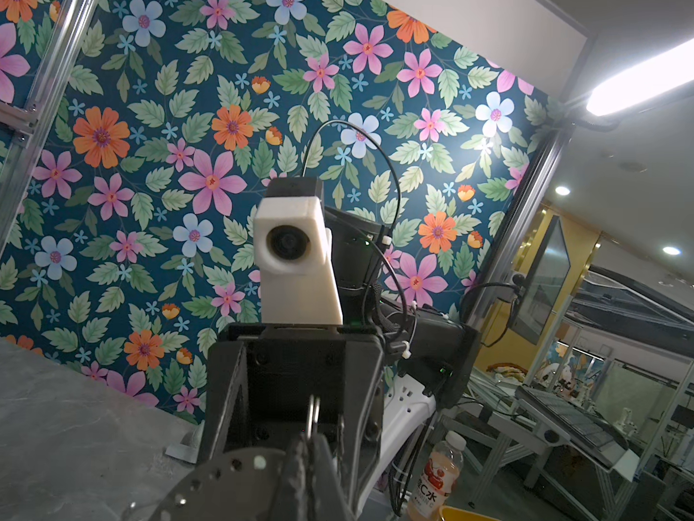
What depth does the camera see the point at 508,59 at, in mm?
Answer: Close to 838 millimetres.
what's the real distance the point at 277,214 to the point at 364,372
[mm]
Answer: I get 89 millimetres.
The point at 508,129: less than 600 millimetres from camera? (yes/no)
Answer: No.
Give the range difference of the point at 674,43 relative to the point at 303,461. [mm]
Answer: 466 millimetres, approximately.
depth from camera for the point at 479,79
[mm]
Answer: The point at 479,79 sits about 755 millimetres away.
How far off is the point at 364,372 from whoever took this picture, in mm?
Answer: Estimated at 170 millimetres.
